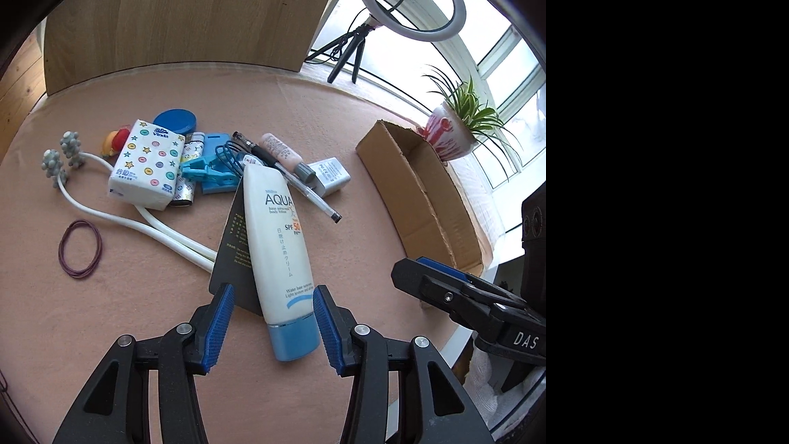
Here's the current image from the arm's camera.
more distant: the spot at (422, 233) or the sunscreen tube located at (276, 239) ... spot at (422, 233)
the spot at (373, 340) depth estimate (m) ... 0.070
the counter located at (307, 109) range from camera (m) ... 0.293
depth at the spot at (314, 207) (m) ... 0.214
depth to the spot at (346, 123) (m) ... 0.317
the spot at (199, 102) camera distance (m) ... 0.228
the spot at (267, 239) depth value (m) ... 0.136
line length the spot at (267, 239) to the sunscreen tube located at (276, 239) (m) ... 0.007
